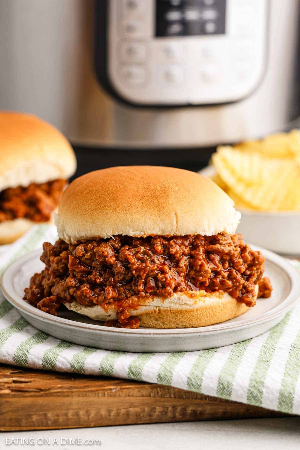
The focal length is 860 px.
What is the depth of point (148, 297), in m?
0.459
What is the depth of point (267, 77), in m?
0.741
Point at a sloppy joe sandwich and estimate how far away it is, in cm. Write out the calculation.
Location: (148, 252)
Endpoints: (43, 245), (263, 259)
Size in pixels = √((263 - 43)² + (259 - 245)²) = 220 px
True size ≈ 12.0 cm
Distance = focal length × true size / size in pixels = 860 × 12.0 / 220 = 46.9 cm
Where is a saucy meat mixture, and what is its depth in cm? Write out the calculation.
Location: (146, 271)
Endpoints: (31, 280), (263, 263)
Size in pixels = √((263 - 31)² + (280 - 263)²) = 233 px
True size ≈ 12.7 cm
Distance = focal length × true size / size in pixels = 860 × 12.7 / 233 = 46.9 cm
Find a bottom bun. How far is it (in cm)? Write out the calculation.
Location: (174, 310)
Endpoints: (67, 308), (248, 308)
Size in pixels = 248 - 67 = 181 px
True size ≈ 9.8 cm
Distance = focal length × true size / size in pixels = 860 × 9.8 / 181 = 46.6 cm
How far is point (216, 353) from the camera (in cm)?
44.4
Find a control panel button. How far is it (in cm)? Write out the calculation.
Location: (169, 51)
Endpoints: (153, 51), (184, 52)
Size in pixels = √((184 - 153)² + (52 - 51)²) = 31 px
True size ≈ 2.5 cm
Distance = focal length × true size / size in pixels = 860 × 2.5 / 31 = 69.4 cm
